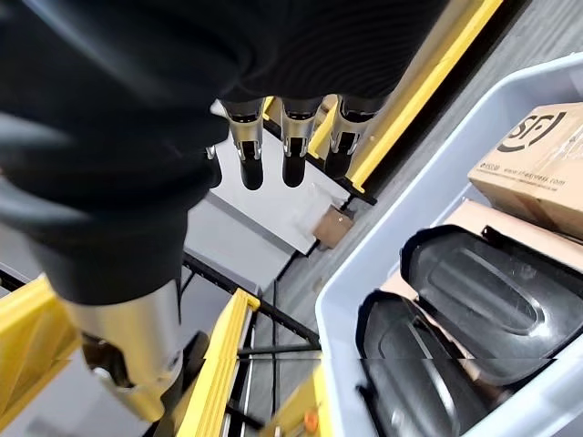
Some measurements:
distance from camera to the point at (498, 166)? Depth: 39.4 centimetres.
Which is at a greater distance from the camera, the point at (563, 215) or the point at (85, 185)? Farther: the point at (563, 215)
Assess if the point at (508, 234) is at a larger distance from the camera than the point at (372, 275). no
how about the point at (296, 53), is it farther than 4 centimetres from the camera yes
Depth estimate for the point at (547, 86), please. Estimated at 38.7 centimetres.
